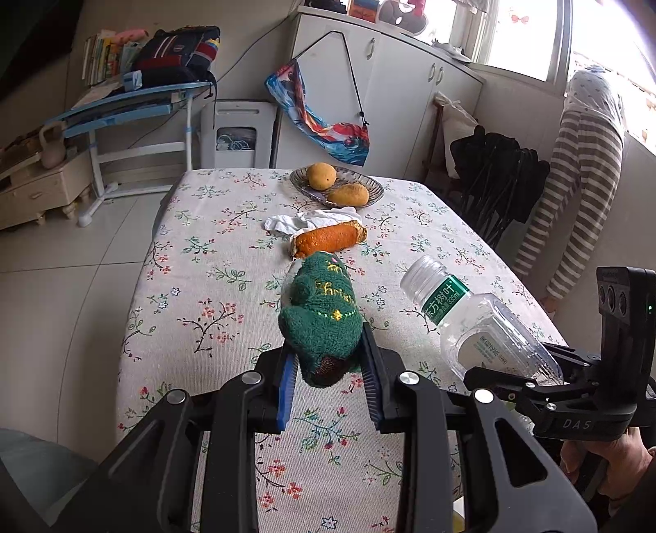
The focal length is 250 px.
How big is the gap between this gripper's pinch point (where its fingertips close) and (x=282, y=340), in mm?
66

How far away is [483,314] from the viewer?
5.61 inches

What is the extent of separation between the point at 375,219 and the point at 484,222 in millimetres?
1061

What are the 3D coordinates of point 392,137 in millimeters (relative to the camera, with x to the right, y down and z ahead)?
(363, -711, 1240)

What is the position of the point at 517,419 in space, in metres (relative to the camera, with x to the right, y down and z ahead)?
(0.056, 0.045, 0.048)

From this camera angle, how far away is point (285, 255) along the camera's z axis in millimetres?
260

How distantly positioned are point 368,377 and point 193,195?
0.33 metres

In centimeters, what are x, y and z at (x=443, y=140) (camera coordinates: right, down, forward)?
(68.2, -73.5, 123.2)

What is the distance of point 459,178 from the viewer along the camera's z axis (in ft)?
3.65

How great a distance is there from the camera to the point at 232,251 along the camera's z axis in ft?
0.81

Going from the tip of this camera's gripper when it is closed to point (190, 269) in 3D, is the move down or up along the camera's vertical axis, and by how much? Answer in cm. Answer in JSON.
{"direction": "up", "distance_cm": 3.2}

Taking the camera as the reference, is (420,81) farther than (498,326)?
Yes

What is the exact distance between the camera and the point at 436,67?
3.169ft

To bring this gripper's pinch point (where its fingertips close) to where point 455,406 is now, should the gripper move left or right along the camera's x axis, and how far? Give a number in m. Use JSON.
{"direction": "right", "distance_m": 0.043}

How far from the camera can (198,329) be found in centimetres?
17.3

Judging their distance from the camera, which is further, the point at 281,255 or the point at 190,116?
the point at 190,116

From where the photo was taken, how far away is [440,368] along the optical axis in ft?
0.61

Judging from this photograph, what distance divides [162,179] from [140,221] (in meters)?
0.41

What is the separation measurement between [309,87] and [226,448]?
1.25 meters

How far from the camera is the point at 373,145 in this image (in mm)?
1249

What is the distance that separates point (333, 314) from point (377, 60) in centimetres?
133.0

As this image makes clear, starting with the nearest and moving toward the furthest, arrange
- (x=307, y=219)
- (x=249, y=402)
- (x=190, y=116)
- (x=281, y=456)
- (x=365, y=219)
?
(x=249, y=402), (x=281, y=456), (x=307, y=219), (x=365, y=219), (x=190, y=116)

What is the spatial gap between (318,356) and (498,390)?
4.79 inches

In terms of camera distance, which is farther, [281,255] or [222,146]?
[222,146]

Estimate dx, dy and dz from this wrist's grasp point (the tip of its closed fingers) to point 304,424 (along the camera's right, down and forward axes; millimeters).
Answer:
(-14, 65, 7)

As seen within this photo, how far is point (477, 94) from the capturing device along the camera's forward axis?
110.3cm

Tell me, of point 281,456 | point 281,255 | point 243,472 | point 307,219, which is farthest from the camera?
point 307,219
